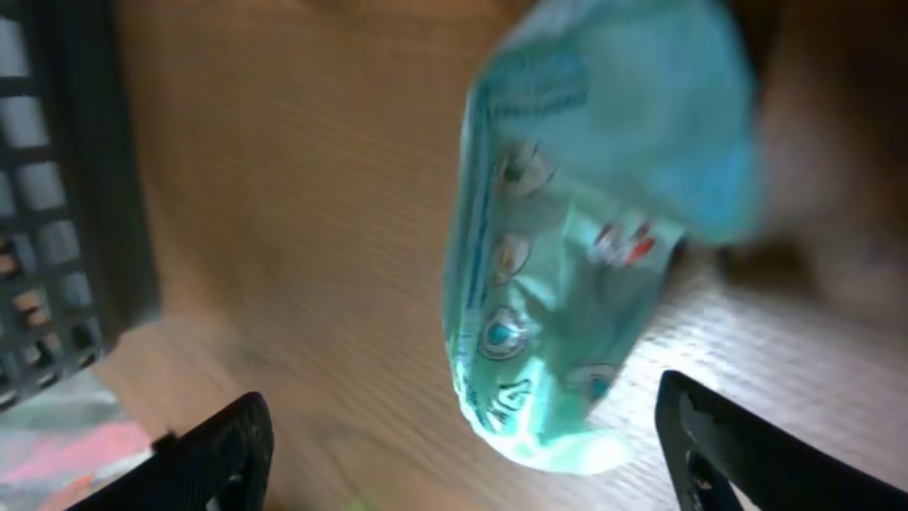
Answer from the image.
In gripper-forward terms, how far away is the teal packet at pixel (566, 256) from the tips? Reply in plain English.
Estimated 1.2 cm.

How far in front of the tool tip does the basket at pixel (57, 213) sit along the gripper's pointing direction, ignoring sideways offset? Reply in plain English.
17.8 cm along the approach axis.

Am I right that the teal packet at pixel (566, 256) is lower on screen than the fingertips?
No.

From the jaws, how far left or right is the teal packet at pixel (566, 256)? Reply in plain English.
It comes to 2.4 cm right.

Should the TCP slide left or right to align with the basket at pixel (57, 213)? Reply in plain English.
Left, judging by the image.

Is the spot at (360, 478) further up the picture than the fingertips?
No.

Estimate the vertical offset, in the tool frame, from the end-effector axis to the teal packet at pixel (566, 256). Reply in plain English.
I'd say 3.2 cm up.

